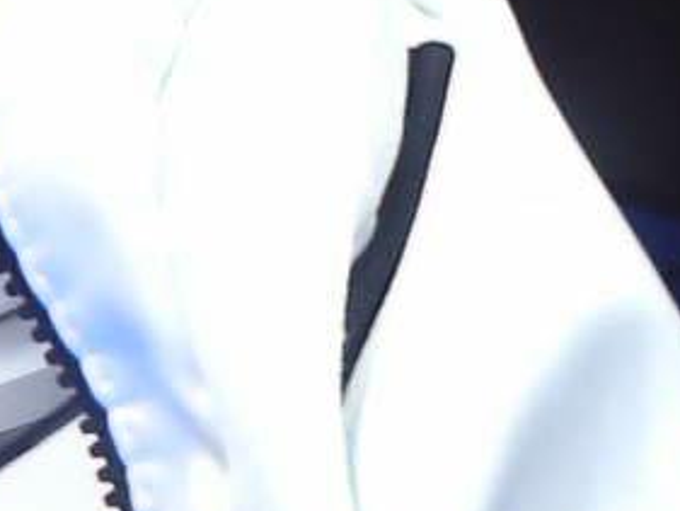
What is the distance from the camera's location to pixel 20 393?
2.104 ft

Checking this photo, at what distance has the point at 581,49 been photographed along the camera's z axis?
0.417m

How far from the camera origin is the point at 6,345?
0.656 m

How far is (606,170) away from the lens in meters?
0.437
